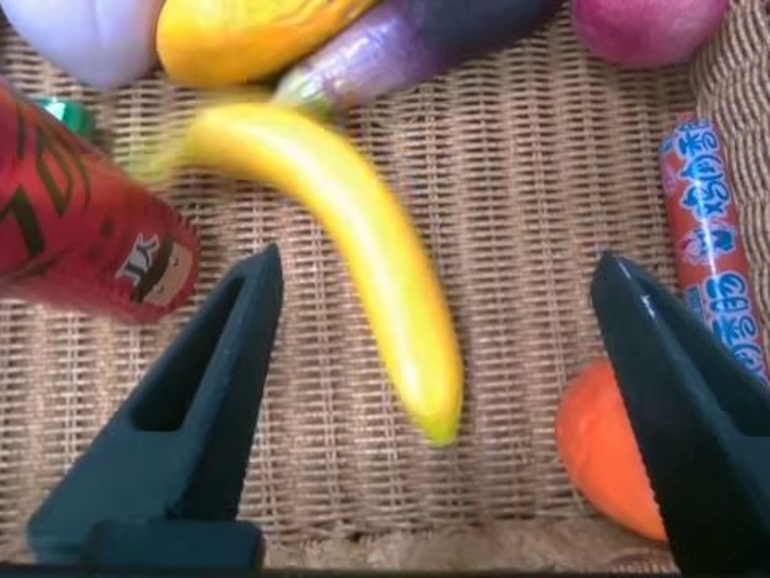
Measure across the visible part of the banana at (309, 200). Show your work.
True size ≈ 16.1 cm
Endpoints: (223, 103), (463, 373)
Size in pixels = √((463 − 223)² + (373 − 103)²) = 361 px
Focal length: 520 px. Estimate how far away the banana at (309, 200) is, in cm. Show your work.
Distance from the camera = focal length × true size ÷ size in pixels = 520 × 16.1 ÷ 361 = 23.2 cm
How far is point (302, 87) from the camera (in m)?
0.25
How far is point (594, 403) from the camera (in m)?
0.20
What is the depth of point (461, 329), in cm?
25.3
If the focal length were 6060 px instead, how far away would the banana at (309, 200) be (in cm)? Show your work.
Distance from the camera = focal length × true size ÷ size in pixels = 6060 × 16.1 ÷ 361 = 270.3 cm
